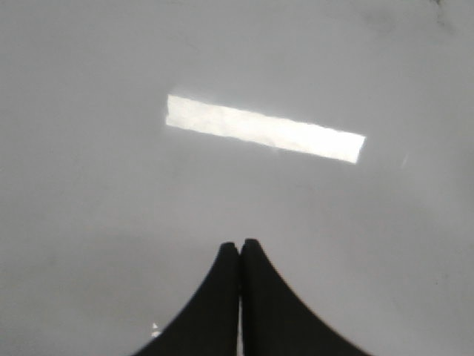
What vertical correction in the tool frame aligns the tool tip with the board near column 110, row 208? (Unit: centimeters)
2.5 down
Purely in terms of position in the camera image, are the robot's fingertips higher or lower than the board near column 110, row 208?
lower
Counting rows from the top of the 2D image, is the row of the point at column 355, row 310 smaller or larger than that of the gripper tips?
larger
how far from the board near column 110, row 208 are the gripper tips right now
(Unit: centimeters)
12.4
